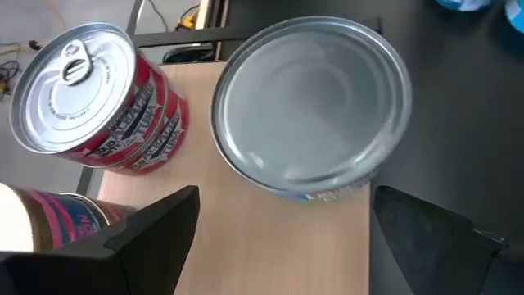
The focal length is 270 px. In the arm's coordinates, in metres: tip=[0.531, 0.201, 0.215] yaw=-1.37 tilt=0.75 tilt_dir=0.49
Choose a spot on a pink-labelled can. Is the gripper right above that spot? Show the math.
Pink-labelled can: at (41, 221)
Where the gripper would land: (288, 196)
Offset right in the picture ≈ -0.099 m
Offset up in the picture ≈ -0.010 m
Picture right, in the arm's axes = (cos(yaw), sin(yaw)) = (cos(-1.37), sin(-1.37)) = (0.199, -0.980)
Picture up, in the arm's axes = (-sin(yaw), cos(yaw)) = (0.980, 0.199)
Move = offset right * picture right + offset up * picture up = -0.099 * (0.199, -0.980) + (-0.010) * (0.980, 0.199) = (-0.030, 0.095) m
Goal = tip + move = (0.531, 0.201) + (-0.030, 0.095) = (0.501, 0.296) m
Distance to move = sqrt((-0.030)^2 + 0.095^2) = 0.100 m
Lined up (within 0.02 m)? 0.100 >= 0.02, so no
